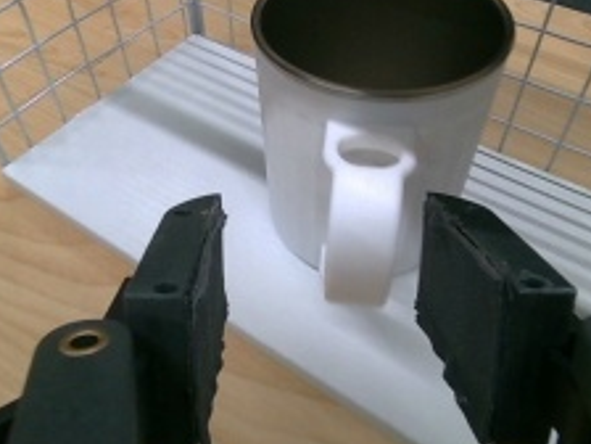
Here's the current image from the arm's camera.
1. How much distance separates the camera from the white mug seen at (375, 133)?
174 millimeters
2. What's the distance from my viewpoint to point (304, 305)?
239 millimeters
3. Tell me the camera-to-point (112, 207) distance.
273 millimeters
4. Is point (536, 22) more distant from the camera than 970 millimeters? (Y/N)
N
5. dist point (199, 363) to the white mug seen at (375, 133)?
114 millimeters
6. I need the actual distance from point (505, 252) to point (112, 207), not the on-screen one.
226 millimeters
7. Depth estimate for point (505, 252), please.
81 millimeters
